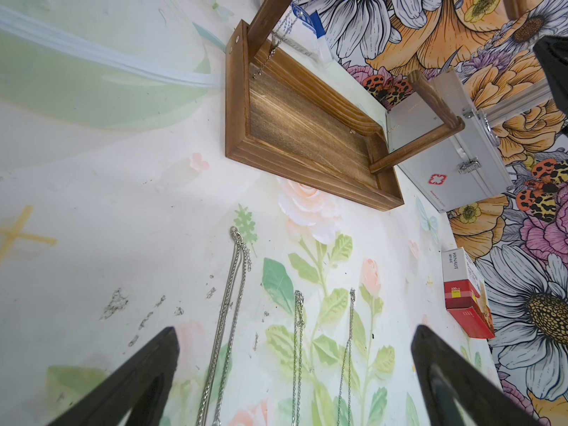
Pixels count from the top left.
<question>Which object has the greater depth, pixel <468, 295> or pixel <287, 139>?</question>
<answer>Pixel <468, 295>.</answer>
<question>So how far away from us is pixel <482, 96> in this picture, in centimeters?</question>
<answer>63.3 centimetres.</answer>
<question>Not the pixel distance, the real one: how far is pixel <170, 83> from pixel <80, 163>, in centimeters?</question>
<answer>10.6 centimetres.</answer>
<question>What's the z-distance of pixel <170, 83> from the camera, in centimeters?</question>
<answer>22.4 centimetres.</answer>
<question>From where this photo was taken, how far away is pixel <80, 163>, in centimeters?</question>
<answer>16.2 centimetres.</answer>
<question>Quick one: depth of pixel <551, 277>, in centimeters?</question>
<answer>53.2 centimetres.</answer>
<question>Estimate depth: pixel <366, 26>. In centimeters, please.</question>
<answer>47.5 centimetres.</answer>
